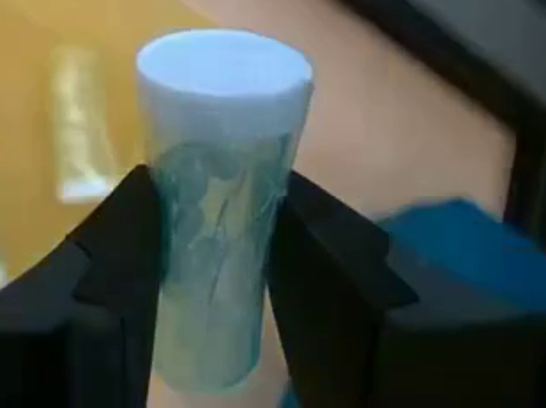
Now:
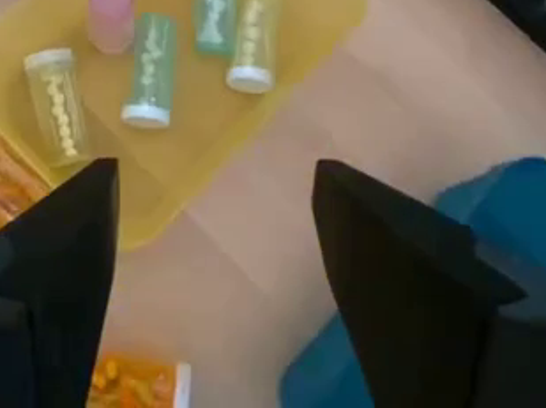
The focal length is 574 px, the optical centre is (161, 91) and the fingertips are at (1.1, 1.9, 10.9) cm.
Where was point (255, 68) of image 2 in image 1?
[101, 175]
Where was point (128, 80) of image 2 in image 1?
out of view
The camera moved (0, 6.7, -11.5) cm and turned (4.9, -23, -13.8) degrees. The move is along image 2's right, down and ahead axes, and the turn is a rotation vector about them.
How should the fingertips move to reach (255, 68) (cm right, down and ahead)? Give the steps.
Same point in image 1: (101, 175)
Lens distortion: small
Corrected for the turn = (101, 175) rotated by (-4.9, 23, 13.8) degrees = (309, 241)
Shift in y = 241 - 68 = 173 px
Pixels from centre = 241 - 91 = 150 px
Depth = (focal length * move down - pixels from centre * move ahead) / shift = (574 * 6.7 - 150 * (-11.5)) / 173 = (3845.8 - (-1725)) / 173 = 5570.8 / 173 = 32.2 cm
Right of the camera = (x - centre x) * depth / focal length = (255 - 161) * 32.2 / 574 = 5.3 cm
Down from the camera = (y - centre y) * depth / focal length = (68 - 91) * 32.2 / 574 = -1.3 cm
From the fingertips = (right, down, depth) - fingertips = (5.3, -1.3, 32.2) - (1.1, 1.9, 10.9) = (4.2, -3.2, 21.3) cm
Between the fingers? no
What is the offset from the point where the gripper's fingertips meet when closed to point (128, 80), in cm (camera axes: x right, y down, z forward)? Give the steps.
Same point in image 1: out of view, so can't triangulate
Depth ~ 34.0 cm
Right of the camera = (x - centre x) * depth / focal length = (128 - 161) * 34.0 / 574 = -2.0 cm
Down from the camera = (y - centre y) * depth / focal length = (80 - 91) * 34.0 / 574 = -0.7 cm
From the fingertips = (right, down, depth) - fingertips = (-2.0, -0.7, 34.0) - (1.1, 1.9, 10.9) = (-3.1, -2.6, 23.1) cm
Between the fingers? no
